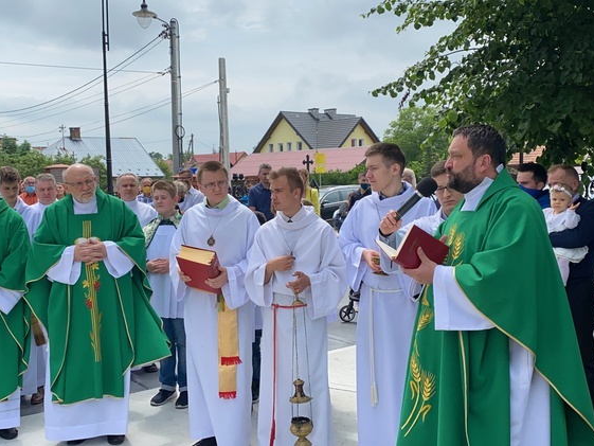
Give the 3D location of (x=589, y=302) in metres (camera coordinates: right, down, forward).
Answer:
(2.26, 0.61, 5.29)

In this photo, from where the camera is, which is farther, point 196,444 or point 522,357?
point 196,444

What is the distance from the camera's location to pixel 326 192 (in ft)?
85.1

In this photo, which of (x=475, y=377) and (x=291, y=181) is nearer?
(x=475, y=377)

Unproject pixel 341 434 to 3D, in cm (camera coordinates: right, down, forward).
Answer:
(35, 165, 527)

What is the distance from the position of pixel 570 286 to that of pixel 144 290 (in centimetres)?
334

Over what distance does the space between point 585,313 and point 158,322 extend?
3345mm

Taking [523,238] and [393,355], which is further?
[393,355]

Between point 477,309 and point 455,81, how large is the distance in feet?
10.7

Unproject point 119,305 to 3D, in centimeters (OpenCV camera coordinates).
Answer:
(-137, 64, 516)

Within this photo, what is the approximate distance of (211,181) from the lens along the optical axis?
492 centimetres

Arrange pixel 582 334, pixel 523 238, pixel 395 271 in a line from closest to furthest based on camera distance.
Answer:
pixel 523 238
pixel 395 271
pixel 582 334

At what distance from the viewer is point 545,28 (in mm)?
5118

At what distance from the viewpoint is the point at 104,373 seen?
5102 millimetres

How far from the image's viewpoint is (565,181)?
17.3ft

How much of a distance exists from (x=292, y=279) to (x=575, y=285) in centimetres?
231

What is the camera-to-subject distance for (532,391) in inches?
124

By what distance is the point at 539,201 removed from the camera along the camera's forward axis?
5.64 metres

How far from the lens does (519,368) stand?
310cm

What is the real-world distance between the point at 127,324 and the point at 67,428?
0.88m

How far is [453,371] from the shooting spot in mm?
3159

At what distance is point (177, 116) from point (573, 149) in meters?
14.0

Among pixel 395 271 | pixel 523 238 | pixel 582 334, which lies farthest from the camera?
pixel 582 334
